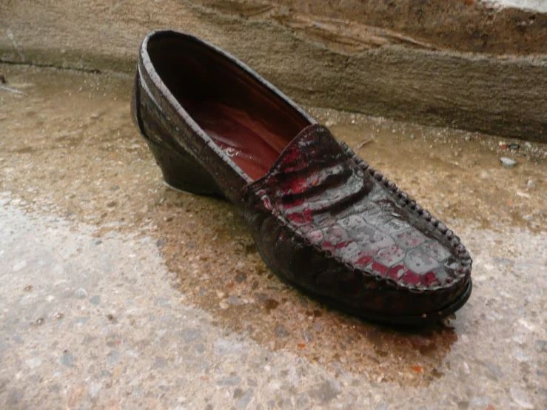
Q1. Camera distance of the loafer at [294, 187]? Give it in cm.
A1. 40.7 cm

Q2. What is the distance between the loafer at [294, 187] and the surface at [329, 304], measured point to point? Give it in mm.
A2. 67 mm

